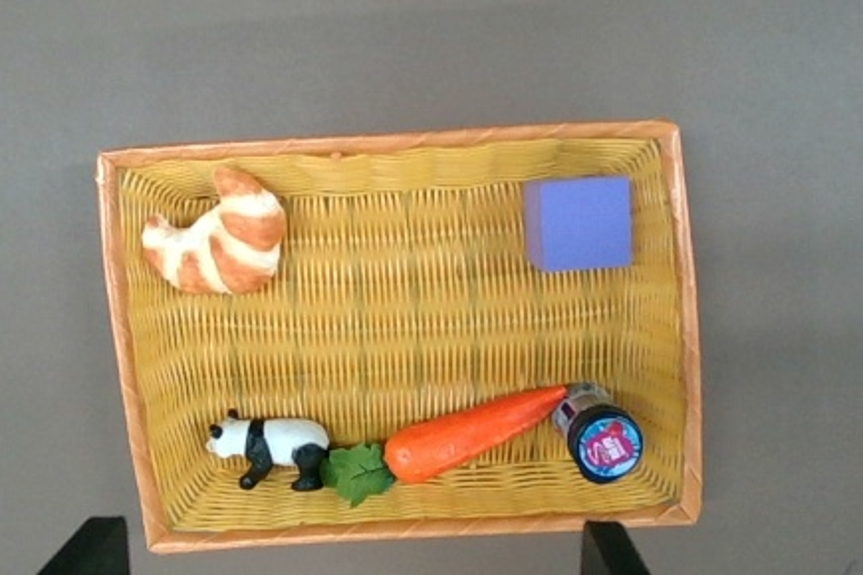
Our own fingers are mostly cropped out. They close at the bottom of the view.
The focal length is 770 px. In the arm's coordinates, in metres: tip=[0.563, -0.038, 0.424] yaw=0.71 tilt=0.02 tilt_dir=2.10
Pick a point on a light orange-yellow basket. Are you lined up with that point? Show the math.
Light orange-yellow basket: at (407, 312)
Going straight down, the gripper lands at: (388, 321)
Error right in the image ≈ 0.015 m
Error up in the image ≈ 0.007 m
Image right, in the arm's axes = (cos(yaw), sin(yaw)) = (cos(0.71), sin(0.71)) = (0.758, 0.652)
Image up, in the arm's axes = (-sin(yaw), cos(yaw)) = (-0.652, 0.758)
Move = error right · image right + error up · image up = 0.015 · (0.758, 0.652) + 0.007 · (-0.652, 0.758) = (0.007, 0.015) m
Target = tip + move = (0.563, -0.038) + (0.007, 0.015) = (0.570, -0.023) m
Length of the move = √(0.007² + 0.015²) = 0.017 m
Lined up (within 0.02 m)? 0.017 < 0.02, so yes
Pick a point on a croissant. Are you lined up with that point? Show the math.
Croissant: at (227, 252)
Going straight down, the gripper lands at: (388, 321)
Error right in the image ≈ -0.111 m
Error up in the image ≈ 0.055 m
Image right, in the arm's axes = (cos(yaw), sin(yaw)) = (cos(0.71), sin(0.71)) = (0.758, 0.652)
Image up, in the arm's axes = (-sin(yaw), cos(yaw)) = (-0.652, 0.758)
Move = error right · image right + error up · image up = -0.111 · (0.758, 0.652) + 0.055 · (-0.652, 0.758) = (-0.120, -0.031) m
Target = tip + move = (0.563, -0.038) + (-0.120, -0.031) = (0.443, -0.069) m
Length of the move = √((-0.120)² + (-0.031)²) = 0.124 m
Lined up (within 0.02 m)? 0.124 ≥ 0.02, so no
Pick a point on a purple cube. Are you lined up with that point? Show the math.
Purple cube: at (576, 217)
Going straight down, the gripper lands at: (388, 321)
Error right in the image ≈ 0.130 m
Error up in the image ≈ 0.077 m
Image right, in the arm's axes = (cos(yaw), sin(yaw)) = (cos(0.71), sin(0.71)) = (0.758, 0.652)
Image up, in the arm's axes = (-sin(yaw), cos(yaw)) = (-0.652, 0.758)
Move = error right · image right + error up · image up = 0.130 · (0.758, 0.652) + 0.077 · (-0.652, 0.758) = (0.048, 0.143) m
Target = tip + move = (0.563, -0.038) + (0.048, 0.143) = (0.611, 0.105) m
Length of the move = √(0.048² + 0.143²) = 0.151 m
Lined up (within 0.02 m)? 0.151 ≥ 0.02, so no
